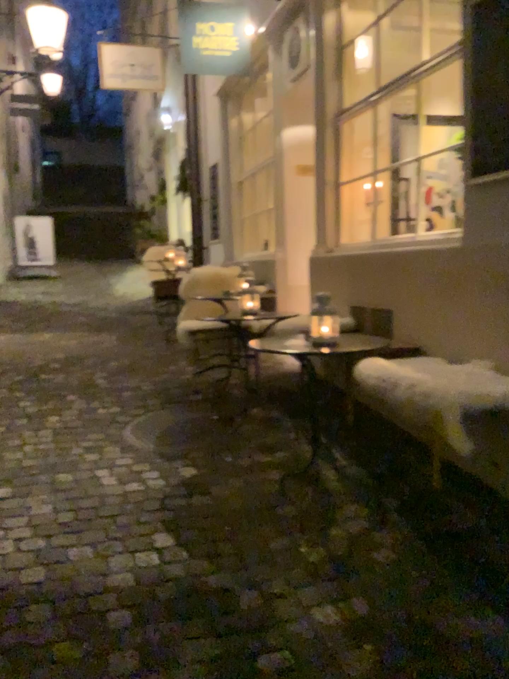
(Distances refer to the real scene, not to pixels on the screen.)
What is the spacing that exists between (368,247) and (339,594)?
2.16 metres

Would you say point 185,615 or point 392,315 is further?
point 392,315

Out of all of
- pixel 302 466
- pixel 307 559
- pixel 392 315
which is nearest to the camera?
pixel 307 559

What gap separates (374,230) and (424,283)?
1.07 m

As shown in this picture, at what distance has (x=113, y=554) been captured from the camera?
2145mm

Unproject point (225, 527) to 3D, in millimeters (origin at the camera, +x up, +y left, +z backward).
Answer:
(-816, 117, -2375)

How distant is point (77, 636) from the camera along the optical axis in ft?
5.65

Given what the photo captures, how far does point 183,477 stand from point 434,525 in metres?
1.20

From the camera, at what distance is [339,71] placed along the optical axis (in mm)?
4164

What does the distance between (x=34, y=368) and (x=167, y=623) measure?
3.16m

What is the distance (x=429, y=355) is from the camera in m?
2.90

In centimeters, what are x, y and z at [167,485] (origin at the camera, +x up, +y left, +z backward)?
(-74, 41, -273)

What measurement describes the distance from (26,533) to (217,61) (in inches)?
149

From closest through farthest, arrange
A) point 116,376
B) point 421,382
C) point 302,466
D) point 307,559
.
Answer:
point 307,559 < point 421,382 < point 302,466 < point 116,376

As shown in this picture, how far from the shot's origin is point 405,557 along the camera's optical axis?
212 cm

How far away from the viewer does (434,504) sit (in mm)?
2467

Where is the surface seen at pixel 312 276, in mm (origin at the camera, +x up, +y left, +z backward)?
(420, -444, -4258)

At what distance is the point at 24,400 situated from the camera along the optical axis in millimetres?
3805

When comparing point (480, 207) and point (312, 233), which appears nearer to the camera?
point (480, 207)

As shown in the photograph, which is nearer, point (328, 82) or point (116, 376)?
point (328, 82)

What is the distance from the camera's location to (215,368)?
183 inches

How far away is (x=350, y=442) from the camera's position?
313cm

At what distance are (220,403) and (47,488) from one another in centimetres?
144
